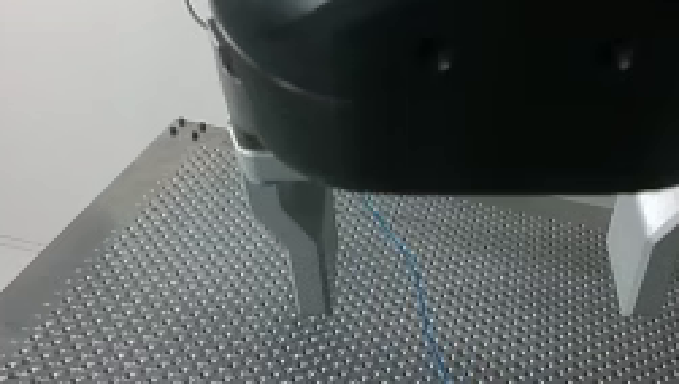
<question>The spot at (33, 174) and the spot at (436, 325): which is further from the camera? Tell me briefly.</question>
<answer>The spot at (33, 174) lies farther out.</answer>
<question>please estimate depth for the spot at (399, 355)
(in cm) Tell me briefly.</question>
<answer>Around 80.1 cm.</answer>
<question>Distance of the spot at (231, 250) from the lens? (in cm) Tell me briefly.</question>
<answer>Roughly 93.0 cm from the viewpoint.</answer>
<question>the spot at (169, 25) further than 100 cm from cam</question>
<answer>Yes.</answer>
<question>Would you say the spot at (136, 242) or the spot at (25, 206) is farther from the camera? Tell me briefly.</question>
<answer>Farther: the spot at (25, 206)</answer>
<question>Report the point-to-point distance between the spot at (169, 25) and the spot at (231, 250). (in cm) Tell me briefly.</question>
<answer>Close to 83.1 cm.</answer>
